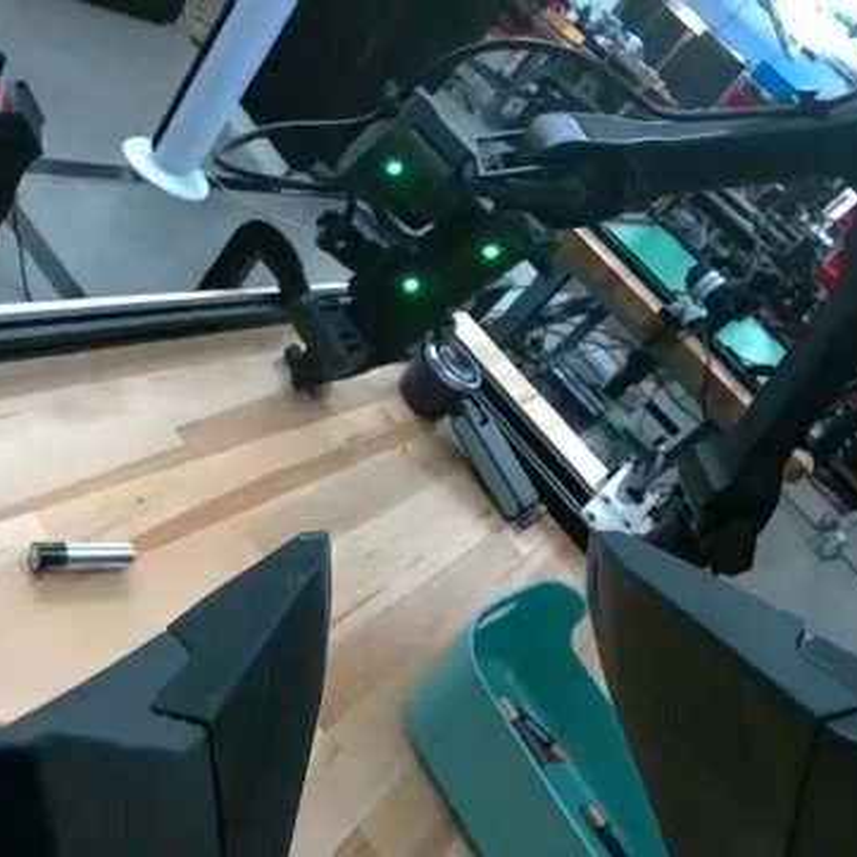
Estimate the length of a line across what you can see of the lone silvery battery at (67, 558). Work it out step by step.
Physical size ~ 5.2 cm
Opposite edges: (29, 558), (134, 558)
Size in pixels = 134 - 29 = 105 px
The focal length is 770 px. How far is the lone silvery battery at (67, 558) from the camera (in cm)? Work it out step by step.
Depth = focal length * physical size / size in pixels = 770 * 5.2 / 105 = 38.1 cm
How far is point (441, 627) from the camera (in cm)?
52.9
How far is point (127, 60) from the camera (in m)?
2.974
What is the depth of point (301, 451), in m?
0.563
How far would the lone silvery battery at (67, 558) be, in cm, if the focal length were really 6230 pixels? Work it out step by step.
Depth = focal length * physical size / size in pixels = 6230 * 5.2 / 105 = 308.5 cm
